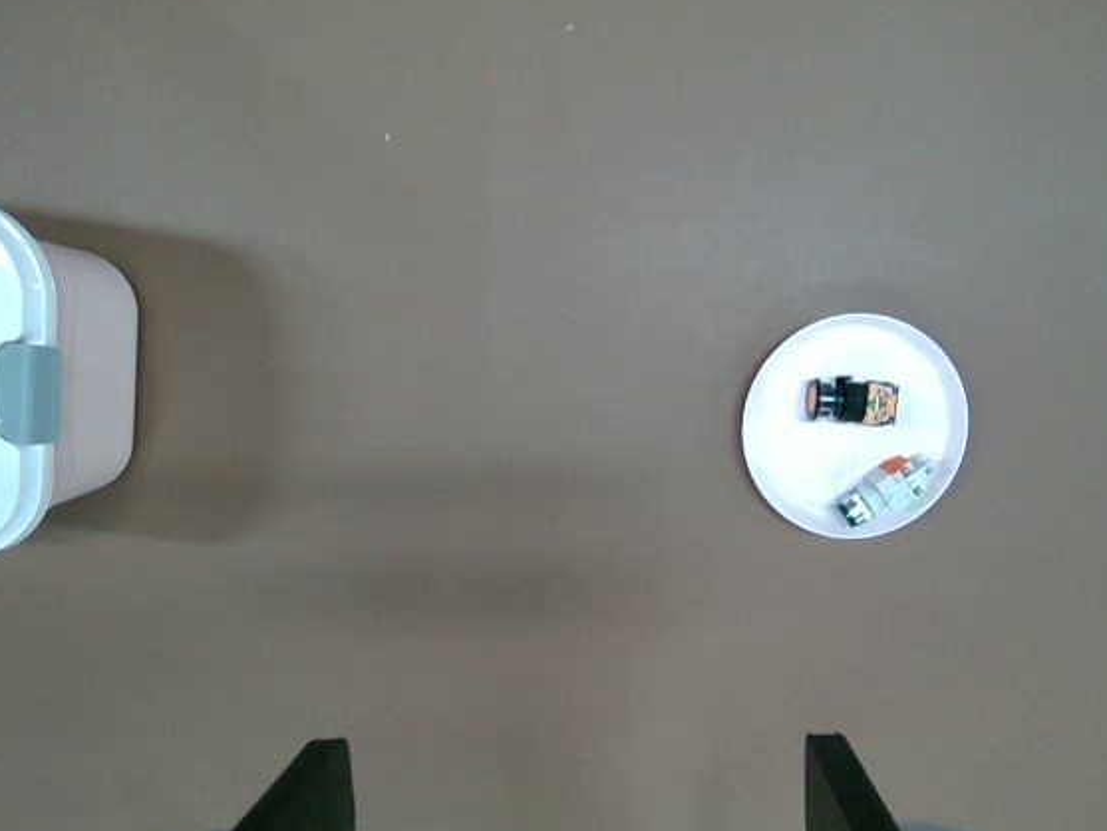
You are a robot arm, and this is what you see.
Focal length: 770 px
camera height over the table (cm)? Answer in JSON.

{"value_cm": 64.4}

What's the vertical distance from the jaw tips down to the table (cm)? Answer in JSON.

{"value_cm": 49.2}

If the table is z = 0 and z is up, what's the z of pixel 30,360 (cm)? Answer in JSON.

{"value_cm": 15.5}

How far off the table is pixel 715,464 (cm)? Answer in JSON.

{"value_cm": 0.0}

